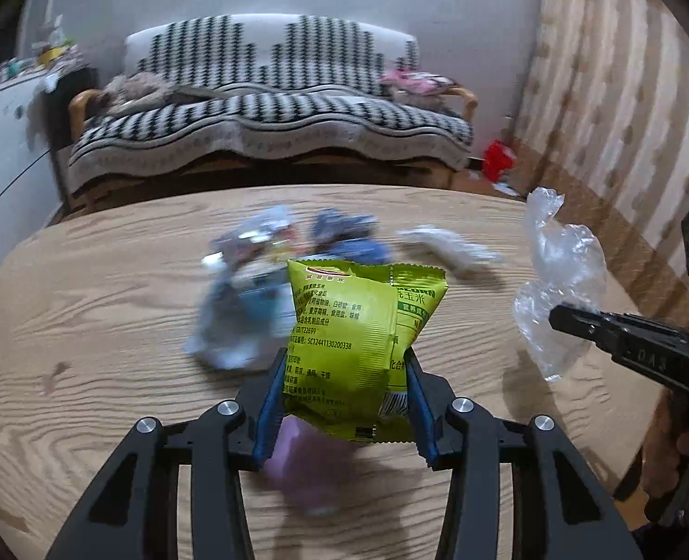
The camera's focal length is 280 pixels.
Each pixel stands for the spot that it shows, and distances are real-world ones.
How far apart, point to point, are the spot at (286, 384) and the spot at (342, 244)? Reply in plain English.
=> The distance is about 180 millimetres.
How far apart, point to point, are the spot at (118, 408) and the spot at (367, 88)? Reply in plain English.
=> The distance is about 1572 millimetres.
How far apart, point to point, are the spot at (250, 77) and the spot at (249, 482)? Reply in plain English.
=> The distance is about 1448 millimetres.
What distance is the spot at (342, 244) from the camera at? Reply in plain English.
=> The spot at (342, 244) sits about 263 millimetres away.
how far away is the spot at (249, 482) from the camera in this shot
Reply in plain English.
=> I'd estimate 134 millimetres.
Would you say the spot at (286, 384) is behind the spot at (367, 88), depth-wise, from the camera's view? (yes/no)
=> No.
